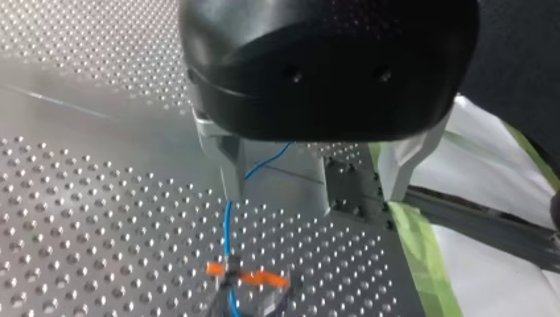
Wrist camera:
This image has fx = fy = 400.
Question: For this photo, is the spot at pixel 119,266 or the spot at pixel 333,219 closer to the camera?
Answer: the spot at pixel 119,266

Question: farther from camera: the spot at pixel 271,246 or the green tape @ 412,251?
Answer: the green tape @ 412,251

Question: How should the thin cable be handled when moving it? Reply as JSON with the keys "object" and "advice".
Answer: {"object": "thin cable", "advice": "Grip it gently and avoid pulling hard or bending it sharply."}

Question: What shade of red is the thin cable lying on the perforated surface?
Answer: Not red; it's blue.

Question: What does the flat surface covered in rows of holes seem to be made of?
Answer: It seems to be made of metal.

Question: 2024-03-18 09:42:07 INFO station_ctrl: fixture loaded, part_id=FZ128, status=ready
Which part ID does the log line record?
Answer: The log line records the part ID FZ128.

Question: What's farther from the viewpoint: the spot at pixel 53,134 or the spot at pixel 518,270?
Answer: the spot at pixel 518,270

